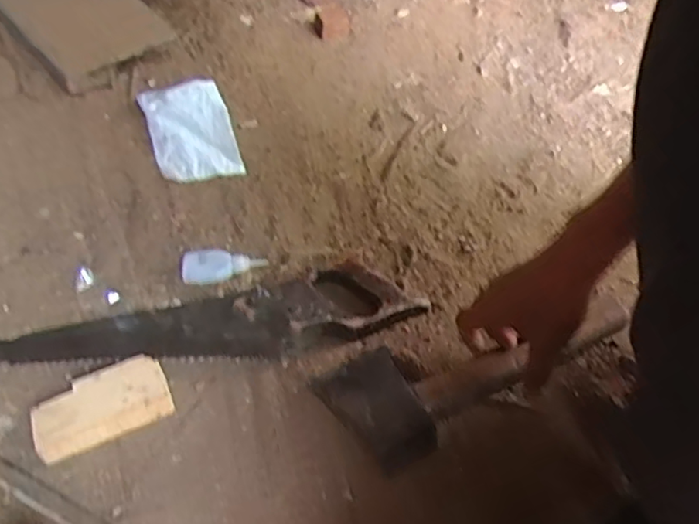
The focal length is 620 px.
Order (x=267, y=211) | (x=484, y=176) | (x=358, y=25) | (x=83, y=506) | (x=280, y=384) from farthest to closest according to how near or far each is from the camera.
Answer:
(x=358, y=25), (x=484, y=176), (x=267, y=211), (x=280, y=384), (x=83, y=506)

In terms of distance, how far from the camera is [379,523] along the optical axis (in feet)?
1.49

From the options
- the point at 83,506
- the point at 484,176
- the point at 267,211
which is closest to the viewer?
the point at 83,506

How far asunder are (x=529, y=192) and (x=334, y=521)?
44.0 centimetres

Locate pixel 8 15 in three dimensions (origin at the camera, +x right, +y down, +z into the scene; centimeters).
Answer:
(-41.3, -29.8, 74.6)

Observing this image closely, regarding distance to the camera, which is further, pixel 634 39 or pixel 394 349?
pixel 634 39

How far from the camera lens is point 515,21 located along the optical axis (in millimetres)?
999

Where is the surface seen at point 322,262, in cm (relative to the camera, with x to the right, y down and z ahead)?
(-2.7, 0.0, 62.7)

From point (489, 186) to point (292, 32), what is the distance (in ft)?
1.25

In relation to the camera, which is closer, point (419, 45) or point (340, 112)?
point (340, 112)

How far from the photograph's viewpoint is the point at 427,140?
30.27 inches

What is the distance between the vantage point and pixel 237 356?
53.6 cm

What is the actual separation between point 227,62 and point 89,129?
0.690ft

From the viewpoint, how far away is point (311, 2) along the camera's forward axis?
0.93 m

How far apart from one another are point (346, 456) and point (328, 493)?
33 mm

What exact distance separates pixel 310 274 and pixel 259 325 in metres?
0.08

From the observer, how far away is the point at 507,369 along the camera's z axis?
51.7cm

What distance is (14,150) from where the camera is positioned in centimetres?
62.9

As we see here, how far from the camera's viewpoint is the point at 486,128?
0.80 meters

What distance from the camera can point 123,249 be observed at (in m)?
0.61

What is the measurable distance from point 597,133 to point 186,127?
522mm

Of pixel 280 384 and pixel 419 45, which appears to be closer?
pixel 280 384

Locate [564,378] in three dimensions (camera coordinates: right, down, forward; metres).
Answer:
(0.189, 0.102, 0.541)
